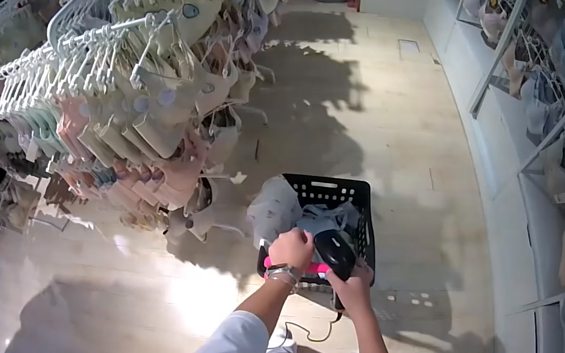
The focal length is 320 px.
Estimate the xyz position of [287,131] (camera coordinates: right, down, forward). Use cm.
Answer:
(3.1, -27.2, 190.1)

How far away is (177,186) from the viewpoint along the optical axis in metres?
0.970

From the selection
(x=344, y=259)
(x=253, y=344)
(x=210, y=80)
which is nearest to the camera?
(x=253, y=344)

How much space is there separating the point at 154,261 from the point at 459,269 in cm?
160.2

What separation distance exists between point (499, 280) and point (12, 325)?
2.925 metres

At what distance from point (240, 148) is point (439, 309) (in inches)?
55.44

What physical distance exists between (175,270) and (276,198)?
0.770 m

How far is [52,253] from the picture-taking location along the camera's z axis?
5.187 ft

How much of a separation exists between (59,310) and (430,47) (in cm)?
320.5

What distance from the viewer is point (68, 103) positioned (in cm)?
63.5

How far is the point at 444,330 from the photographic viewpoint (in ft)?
4.083

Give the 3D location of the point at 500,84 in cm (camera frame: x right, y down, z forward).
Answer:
(124.7, -58.0, 146.0)

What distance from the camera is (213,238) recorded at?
1584 mm

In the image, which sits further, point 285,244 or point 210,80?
point 210,80

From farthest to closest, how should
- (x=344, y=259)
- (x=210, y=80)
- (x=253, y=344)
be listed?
1. (x=210, y=80)
2. (x=344, y=259)
3. (x=253, y=344)

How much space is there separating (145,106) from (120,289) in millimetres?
1271

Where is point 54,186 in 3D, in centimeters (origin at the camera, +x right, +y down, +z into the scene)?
(-160.0, 1.2, 181.0)

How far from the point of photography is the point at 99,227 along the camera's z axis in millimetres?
1607

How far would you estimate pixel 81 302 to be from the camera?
1453 millimetres

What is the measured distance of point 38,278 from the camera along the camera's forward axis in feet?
4.905

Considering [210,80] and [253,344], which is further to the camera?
[210,80]

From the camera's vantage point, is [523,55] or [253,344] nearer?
[253,344]

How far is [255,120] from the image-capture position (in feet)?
6.395
